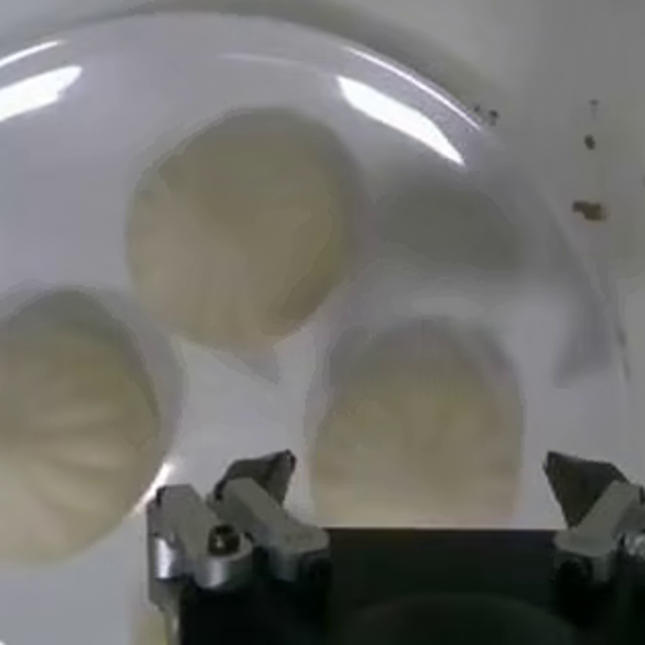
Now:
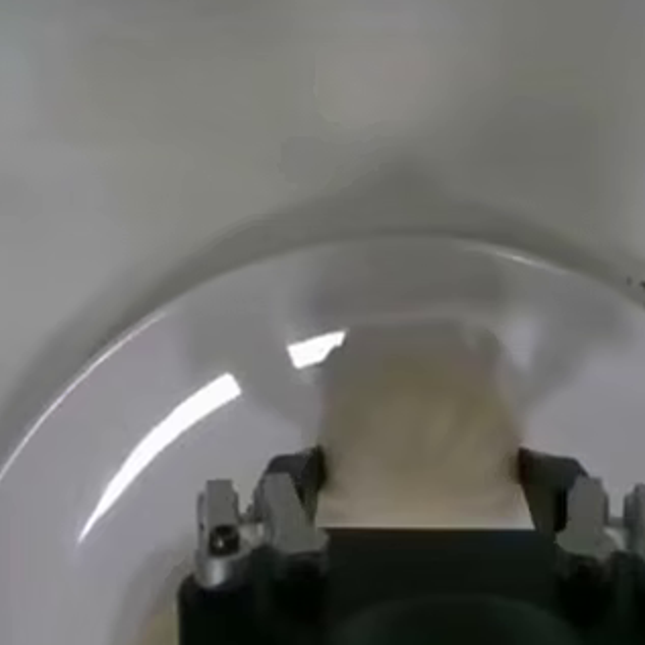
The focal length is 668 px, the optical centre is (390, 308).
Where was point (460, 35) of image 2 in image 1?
out of view
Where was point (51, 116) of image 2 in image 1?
out of view
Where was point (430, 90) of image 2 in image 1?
out of view
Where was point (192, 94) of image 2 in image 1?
out of view
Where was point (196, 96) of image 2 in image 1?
out of view
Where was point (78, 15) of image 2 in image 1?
out of view
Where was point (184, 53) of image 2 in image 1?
out of view
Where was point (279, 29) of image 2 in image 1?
out of view
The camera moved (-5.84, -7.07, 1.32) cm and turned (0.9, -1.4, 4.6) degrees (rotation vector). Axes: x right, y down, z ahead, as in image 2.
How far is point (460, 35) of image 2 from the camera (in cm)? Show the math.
Same point in image 1: out of view, so can't triangulate
Depth by eye ≈ 26.1 cm
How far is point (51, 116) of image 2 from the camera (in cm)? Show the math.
Same point in image 1: out of view, so can't triangulate
Depth by eye ≈ 24.5 cm
